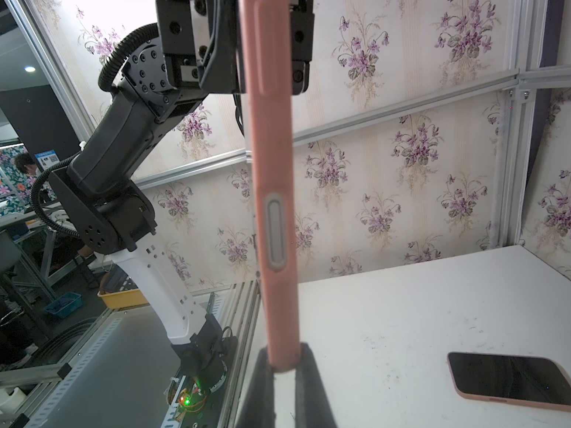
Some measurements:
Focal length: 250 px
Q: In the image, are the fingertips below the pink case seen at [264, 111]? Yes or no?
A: Yes.
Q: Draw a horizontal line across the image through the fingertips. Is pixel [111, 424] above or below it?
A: Below.
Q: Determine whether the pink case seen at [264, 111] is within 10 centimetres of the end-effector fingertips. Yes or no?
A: Yes.
